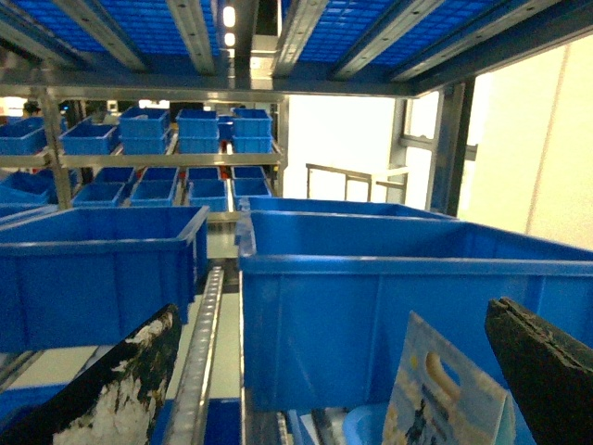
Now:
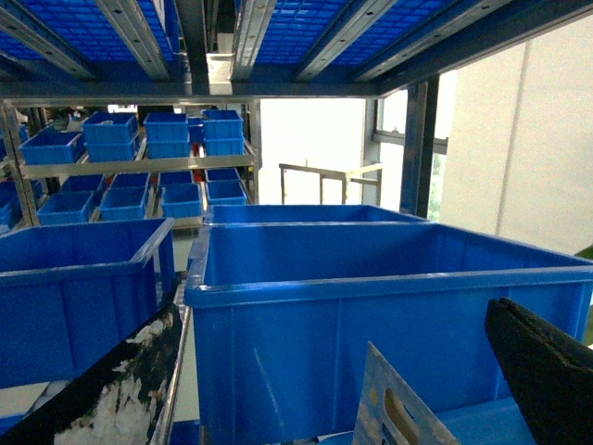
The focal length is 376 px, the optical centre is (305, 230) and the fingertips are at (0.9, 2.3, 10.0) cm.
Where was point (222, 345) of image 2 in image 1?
[270, 311]
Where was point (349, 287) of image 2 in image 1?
[390, 265]
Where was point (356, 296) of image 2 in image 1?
[395, 273]
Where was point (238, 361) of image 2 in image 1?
[283, 328]
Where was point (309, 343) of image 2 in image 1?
[349, 316]
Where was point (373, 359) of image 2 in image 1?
[415, 326]
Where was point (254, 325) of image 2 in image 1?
[299, 295]
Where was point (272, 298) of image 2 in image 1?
[319, 269]
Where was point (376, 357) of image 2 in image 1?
[419, 324]
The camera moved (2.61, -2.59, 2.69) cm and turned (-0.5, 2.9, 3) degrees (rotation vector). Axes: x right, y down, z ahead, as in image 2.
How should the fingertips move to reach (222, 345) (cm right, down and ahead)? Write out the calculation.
Match in image 1: (270, 311)
Lens distortion: small
With the camera's turn undone = (270, 311) rotated by (0.5, -2.9, -3) degrees = (255, 310)
Parallax in y = 310 - 345 = -35 px
Pixels from centre = 310 - 230 = 80 px
Depth = (focal length * move down - pixels from centre * move ahead) / parallax = (376 * (-2.59) - 80 * 2.69) / (-35) = (-973.84 - 215.2) / (-35) = -1189.04 / (-35) = 34.0 cm
Right of the camera = (x - centre x) * depth / focal length = (222 - 305) * 34.0 / 376 = -7.5 cm
Down from the camera = (y - centre y) * depth / focal length = (345 - 230) * 34.0 / 376 = 10.4 cm
Offset = (right, down, depth) - fingertips = (-7.5, 10.4, 34.0) - (0.9, 2.3, 10.0) = (-8.4, 8.1, 24.0) cm
Between the fingers? no
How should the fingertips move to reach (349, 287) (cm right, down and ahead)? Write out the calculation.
Match in image 1: (390, 265)
Lens distortion: small
With the camera's turn undone = (390, 265) rotated by (0.5, -2.9, -3) degrees = (372, 257)
Parallax in y = 257 - 287 = -30 px
Pixels from centre = 257 - 230 = 27 px
Depth = (focal length * move down - pixels from centre * move ahead) / parallax = (376 * (-2.59) - 27 * 2.69) / (-30) = (-973.84 - 72.63) / (-30) = -1046.47 / (-30) = 34.9 cm
Right of the camera = (x - centre x) * depth / focal length = (349 - 305) * 34.9 / 376 = 4.1 cm
Down from the camera = (y - centre y) * depth / focal length = (287 - 230) * 34.9 / 376 = 5.3 cm
Offset = (right, down, depth) - fingertips = (4.1, 5.3, 34.9) - (0.9, 2.3, 10.0) = (3.2, 3.0, 24.9) cm
Between the fingers? no
